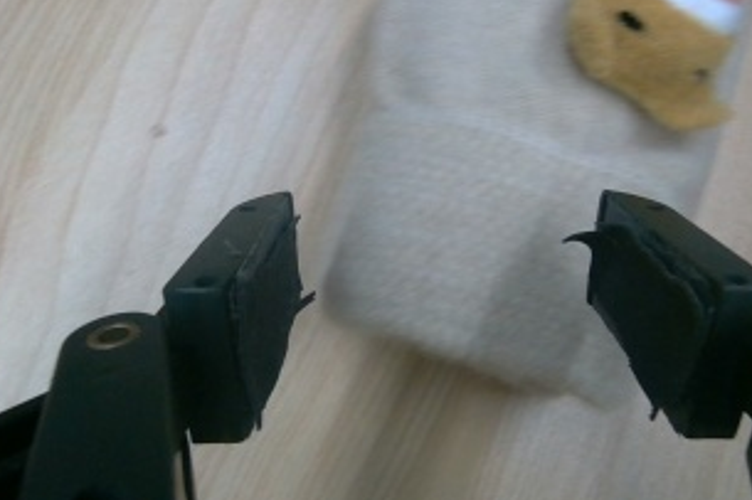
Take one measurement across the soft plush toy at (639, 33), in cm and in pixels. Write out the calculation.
Actual span ~ 3.2 cm
Edges: (571, 24), (730, 45)
Span in pixels = sqrt((730 - 571)**2 + (45 - 24)**2) = 160 px
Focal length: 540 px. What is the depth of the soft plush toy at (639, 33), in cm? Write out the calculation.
Distance = focal length * actual span / span in pixels = 540 * 3.2 / 160 = 10.8 cm
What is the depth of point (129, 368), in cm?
6.4
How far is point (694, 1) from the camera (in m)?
0.105
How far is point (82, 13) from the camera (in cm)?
15.7
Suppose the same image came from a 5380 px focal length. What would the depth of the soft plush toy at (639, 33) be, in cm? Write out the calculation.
Distance = focal length * actual span / span in pixels = 5380 * 3.2 / 160 = 107.6 cm
